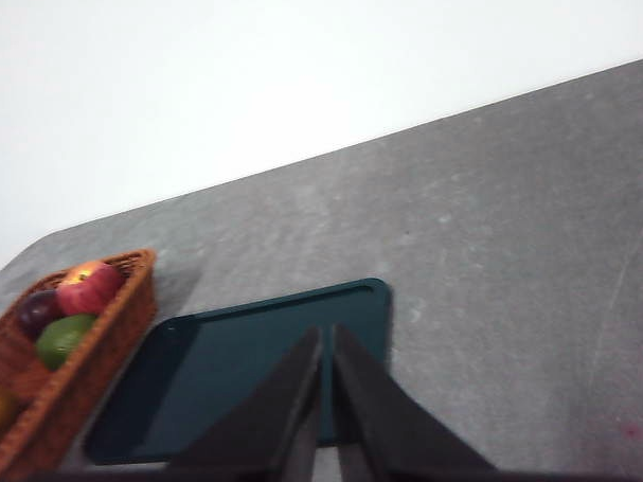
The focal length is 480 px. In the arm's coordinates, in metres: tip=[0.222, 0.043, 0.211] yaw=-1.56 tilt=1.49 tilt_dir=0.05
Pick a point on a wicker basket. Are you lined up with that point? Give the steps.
Wicker basket: at (59, 397)
Going straight down, the gripper lands: below the image
Offset right in the image ≈ -0.295 m
Offset up in the image ≈ 0.200 m
Image right, in the arm's axes = (cos(yaw), sin(yaw)) = (cos(-1.56), sin(-1.56)) = (0.011, -1.000)
Image up, in the arm's axes = (-sin(yaw), cos(yaw)) = (1.000, 0.011)
Move = offset right × image right + offset up × image up = -0.295 × (0.011, -1.000) + 0.200 × (1.000, 0.011) = (0.197, 0.297) m
Target = tip + move = (0.222, 0.043) + (0.197, 0.297) = (0.419, 0.340) m
Distance to move = √(0.197² + 0.297²) = 0.356 m
Lined up (within 0.02 m)? 0.356 ≥ 0.02, so no
